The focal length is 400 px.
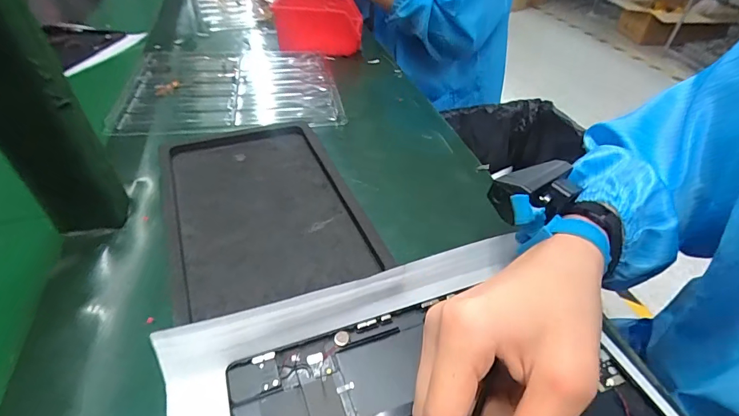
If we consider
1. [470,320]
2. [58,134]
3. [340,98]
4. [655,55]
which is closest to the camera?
[470,320]

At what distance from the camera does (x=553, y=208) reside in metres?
0.278

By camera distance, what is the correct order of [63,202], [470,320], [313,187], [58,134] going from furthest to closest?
[313,187] > [63,202] > [58,134] > [470,320]

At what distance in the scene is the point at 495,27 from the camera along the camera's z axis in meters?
0.732

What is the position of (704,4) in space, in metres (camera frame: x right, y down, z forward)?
(1.693, -1.026, 1.998)

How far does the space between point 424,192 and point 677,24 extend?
2.404 m

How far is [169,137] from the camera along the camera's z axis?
0.441 metres

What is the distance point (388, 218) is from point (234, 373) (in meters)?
0.182

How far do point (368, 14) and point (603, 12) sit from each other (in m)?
2.184

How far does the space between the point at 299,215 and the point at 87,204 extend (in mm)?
163

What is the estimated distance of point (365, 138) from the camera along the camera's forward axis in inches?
17.95

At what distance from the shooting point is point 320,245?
32.4 cm

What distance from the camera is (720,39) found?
2.018 metres

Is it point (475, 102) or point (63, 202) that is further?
point (475, 102)

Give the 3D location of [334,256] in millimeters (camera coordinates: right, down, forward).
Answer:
(-28, 39, 317)

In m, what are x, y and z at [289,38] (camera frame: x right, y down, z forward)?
(-0.132, -0.278, 0.649)

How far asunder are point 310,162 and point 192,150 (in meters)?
0.125

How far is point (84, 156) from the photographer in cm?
28.7

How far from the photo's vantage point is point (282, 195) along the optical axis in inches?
14.55

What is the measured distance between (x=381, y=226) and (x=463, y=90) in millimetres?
605

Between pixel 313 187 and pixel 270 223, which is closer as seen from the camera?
pixel 270 223

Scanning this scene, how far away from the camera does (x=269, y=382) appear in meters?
0.243

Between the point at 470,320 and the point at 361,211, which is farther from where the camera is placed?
the point at 361,211
